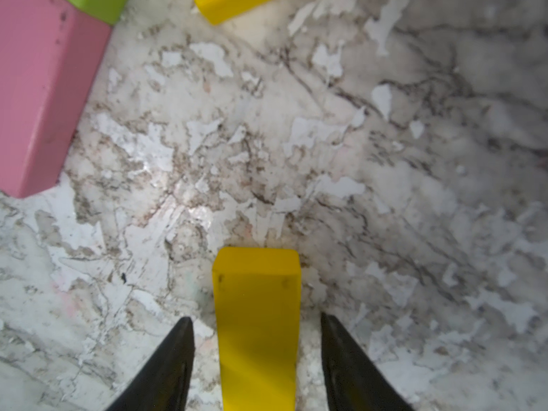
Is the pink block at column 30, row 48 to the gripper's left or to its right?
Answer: Left.
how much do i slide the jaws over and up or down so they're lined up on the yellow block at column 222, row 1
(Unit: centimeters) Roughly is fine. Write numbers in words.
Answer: Left one centimetre, up ten centimetres.
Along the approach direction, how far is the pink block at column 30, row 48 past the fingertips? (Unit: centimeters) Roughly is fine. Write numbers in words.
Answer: One centimetre.
